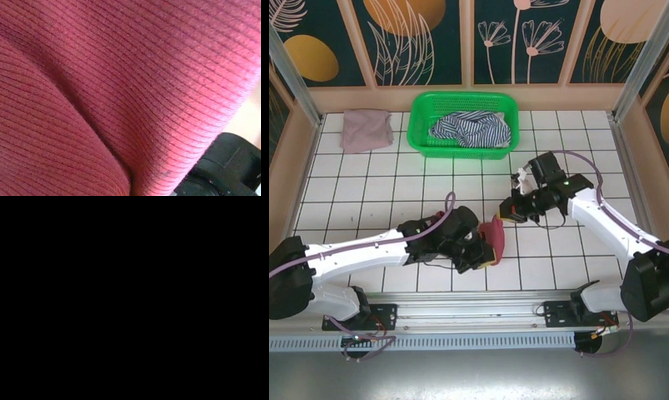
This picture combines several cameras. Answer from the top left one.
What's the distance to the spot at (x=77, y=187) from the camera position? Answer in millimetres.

63 mm

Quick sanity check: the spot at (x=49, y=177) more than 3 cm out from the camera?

Yes

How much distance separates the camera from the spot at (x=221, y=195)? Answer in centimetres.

28.1 cm

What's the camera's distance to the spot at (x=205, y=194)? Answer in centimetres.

28.2 cm

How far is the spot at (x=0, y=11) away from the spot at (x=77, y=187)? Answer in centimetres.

4.9 cm

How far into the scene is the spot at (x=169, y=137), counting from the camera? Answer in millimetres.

66 mm

